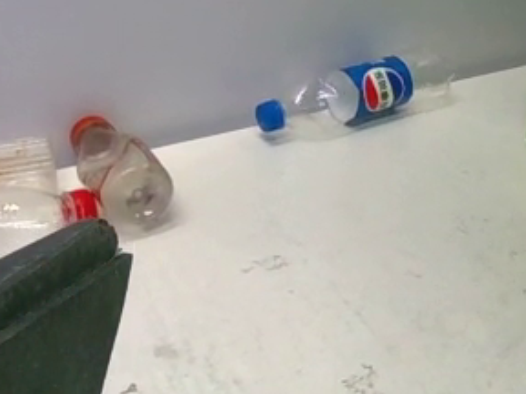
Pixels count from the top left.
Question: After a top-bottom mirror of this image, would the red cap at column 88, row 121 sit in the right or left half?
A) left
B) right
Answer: A

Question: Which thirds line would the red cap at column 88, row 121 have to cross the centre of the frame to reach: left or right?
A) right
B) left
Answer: A

